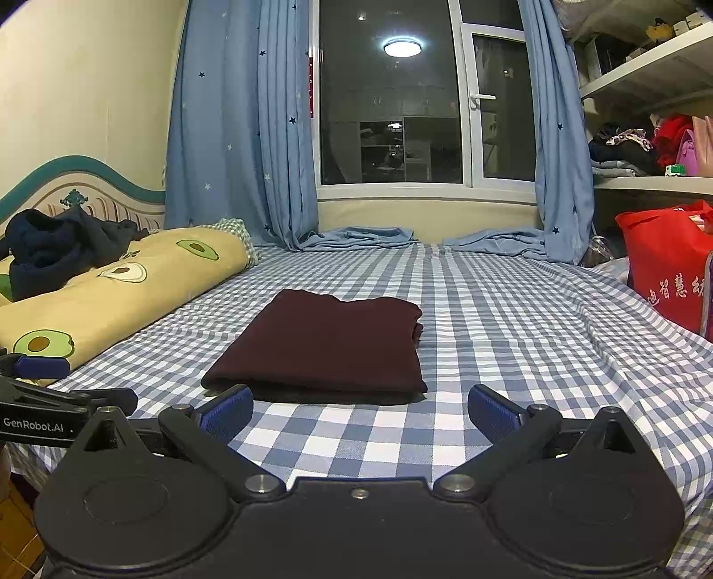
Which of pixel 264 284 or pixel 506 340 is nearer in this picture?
pixel 506 340

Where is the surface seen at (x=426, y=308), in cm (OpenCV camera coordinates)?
(14.3, 0.3, 72.4)

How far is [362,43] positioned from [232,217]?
4.134ft

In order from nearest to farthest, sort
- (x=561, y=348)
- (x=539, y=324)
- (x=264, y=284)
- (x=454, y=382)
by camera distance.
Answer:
(x=454, y=382) → (x=561, y=348) → (x=539, y=324) → (x=264, y=284)

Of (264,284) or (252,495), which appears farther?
(264,284)

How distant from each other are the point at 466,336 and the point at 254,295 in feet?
1.879

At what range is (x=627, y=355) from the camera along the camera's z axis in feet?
1.449

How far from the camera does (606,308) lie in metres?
0.661

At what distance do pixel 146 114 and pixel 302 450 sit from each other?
1940 millimetres

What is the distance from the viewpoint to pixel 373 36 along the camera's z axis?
144.3 centimetres

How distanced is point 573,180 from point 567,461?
1.541 metres

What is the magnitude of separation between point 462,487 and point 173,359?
561mm

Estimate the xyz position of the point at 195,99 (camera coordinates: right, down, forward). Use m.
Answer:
(-0.939, -1.182, 1.444)

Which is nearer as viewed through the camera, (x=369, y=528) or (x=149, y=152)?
(x=369, y=528)

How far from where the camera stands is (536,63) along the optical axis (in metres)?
1.107

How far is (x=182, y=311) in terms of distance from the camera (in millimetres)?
745

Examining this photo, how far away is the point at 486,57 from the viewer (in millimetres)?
1351

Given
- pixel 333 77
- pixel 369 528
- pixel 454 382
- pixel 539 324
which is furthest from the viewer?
pixel 333 77

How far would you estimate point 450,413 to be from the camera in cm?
35.8

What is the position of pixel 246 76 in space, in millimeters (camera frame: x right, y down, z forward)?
(-599, -1203, 1356)

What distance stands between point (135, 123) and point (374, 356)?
1.819 meters

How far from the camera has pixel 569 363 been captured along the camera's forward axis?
439 millimetres

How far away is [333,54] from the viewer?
1.506 meters
